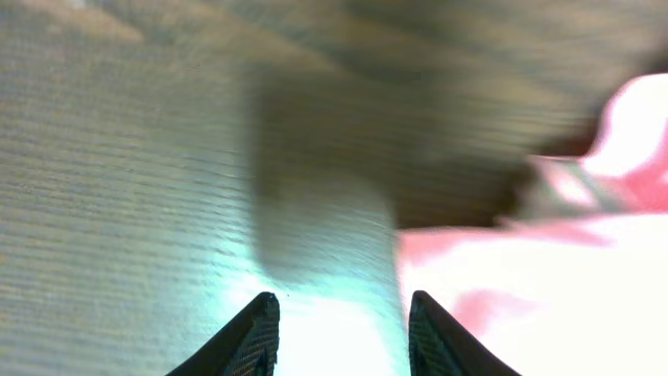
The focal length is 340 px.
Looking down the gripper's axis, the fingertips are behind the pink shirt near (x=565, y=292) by 3.7 centimetres.
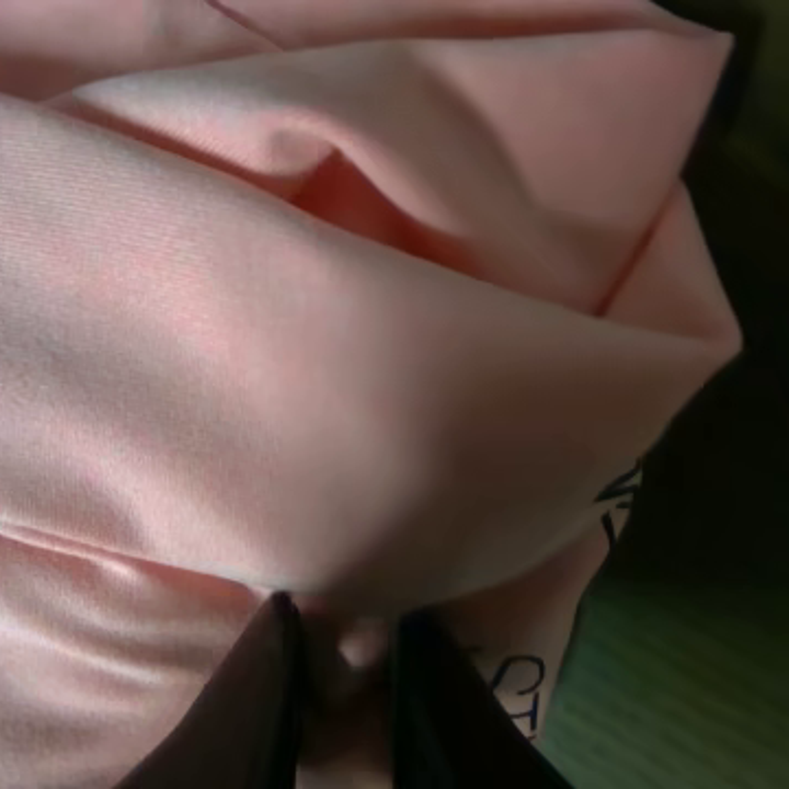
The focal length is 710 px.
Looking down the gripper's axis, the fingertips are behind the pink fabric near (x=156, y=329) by 1.4 centimetres.
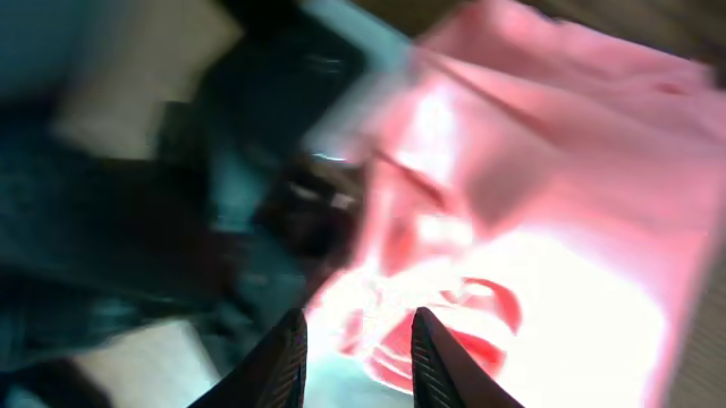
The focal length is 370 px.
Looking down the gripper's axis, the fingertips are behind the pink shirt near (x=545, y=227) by 10.4 centimetres.
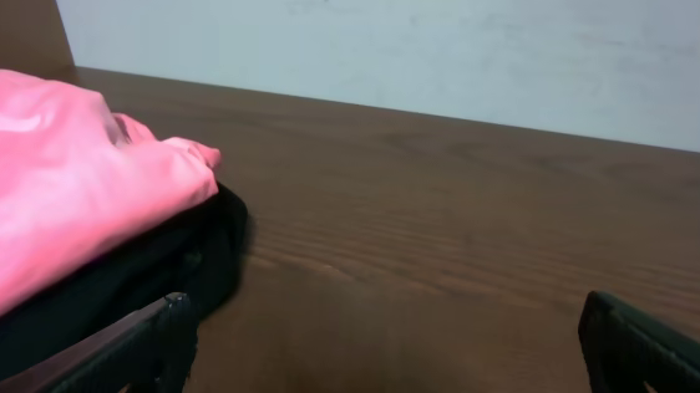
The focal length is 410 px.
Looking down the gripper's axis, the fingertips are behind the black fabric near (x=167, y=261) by 12.8 centimetres.
